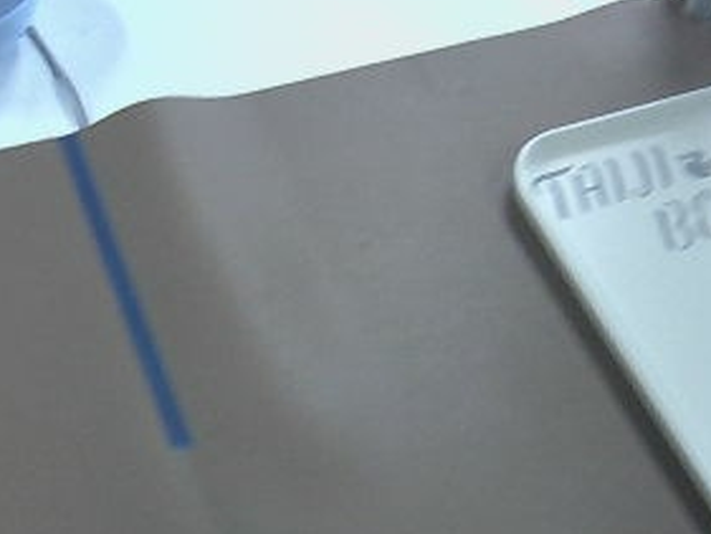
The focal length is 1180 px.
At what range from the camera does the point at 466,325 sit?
56.2cm

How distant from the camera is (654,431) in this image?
1.767ft

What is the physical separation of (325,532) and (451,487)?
60 mm

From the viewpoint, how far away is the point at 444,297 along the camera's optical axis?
571 millimetres

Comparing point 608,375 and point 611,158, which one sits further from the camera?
point 611,158

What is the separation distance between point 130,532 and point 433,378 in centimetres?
15.6

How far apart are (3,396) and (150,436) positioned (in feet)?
0.22

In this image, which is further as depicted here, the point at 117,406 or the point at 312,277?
the point at 312,277

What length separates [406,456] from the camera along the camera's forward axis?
514 mm

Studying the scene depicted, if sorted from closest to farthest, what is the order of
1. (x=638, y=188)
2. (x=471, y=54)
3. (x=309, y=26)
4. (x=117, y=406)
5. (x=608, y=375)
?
(x=117, y=406) → (x=608, y=375) → (x=638, y=188) → (x=471, y=54) → (x=309, y=26)

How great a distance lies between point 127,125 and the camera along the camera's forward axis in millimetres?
615

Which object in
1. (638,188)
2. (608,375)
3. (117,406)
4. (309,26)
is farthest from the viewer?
(309,26)

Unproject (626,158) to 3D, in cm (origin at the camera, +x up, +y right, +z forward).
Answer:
(5.7, 14.3, 64.3)

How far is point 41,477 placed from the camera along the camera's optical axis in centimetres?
48.5

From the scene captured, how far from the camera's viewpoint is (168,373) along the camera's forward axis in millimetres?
525

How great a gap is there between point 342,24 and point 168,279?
34.7 cm

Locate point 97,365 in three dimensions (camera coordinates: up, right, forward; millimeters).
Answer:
(-44, -116, 523)

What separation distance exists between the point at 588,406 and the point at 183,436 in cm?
18.6

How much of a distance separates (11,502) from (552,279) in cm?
27.9

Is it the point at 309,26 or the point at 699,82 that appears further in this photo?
the point at 309,26

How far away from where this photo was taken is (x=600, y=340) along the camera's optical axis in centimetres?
56.7

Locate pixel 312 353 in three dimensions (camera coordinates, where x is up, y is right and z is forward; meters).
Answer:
(-0.040, -0.020, 0.542)

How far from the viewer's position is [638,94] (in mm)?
675
